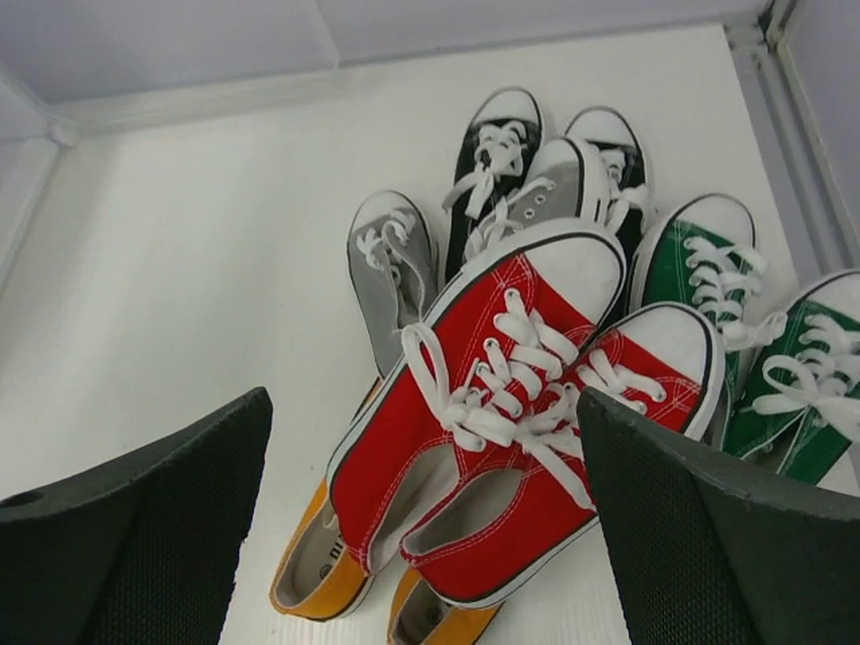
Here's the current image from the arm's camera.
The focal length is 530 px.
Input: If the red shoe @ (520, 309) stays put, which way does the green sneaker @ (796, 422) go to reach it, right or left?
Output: left
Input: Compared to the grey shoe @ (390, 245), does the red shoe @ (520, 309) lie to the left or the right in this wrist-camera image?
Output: right
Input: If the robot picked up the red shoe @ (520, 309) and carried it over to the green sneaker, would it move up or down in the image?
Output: down
